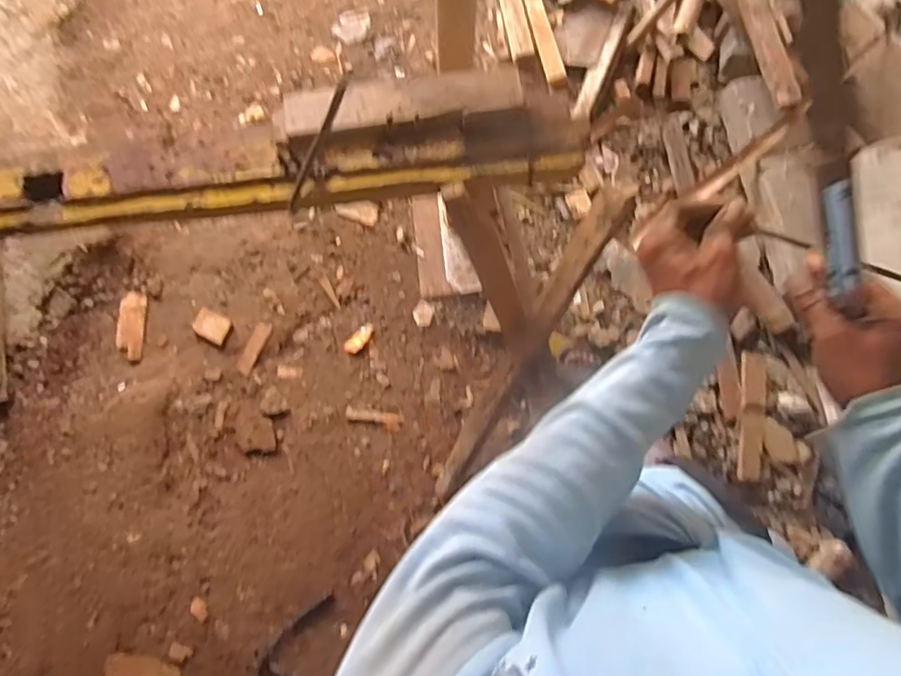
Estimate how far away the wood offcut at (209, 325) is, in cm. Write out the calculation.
Edges: (195, 317), (228, 336)
True span ~ 10.1 cm
Apparent span = sqrt((228 - 195)**2 + (336 - 317)**2) = 38 px
Focal length ~ 590 px
Depth = focal length * true span / apparent span = 590 * 10.1 / 38 = 156.8 cm
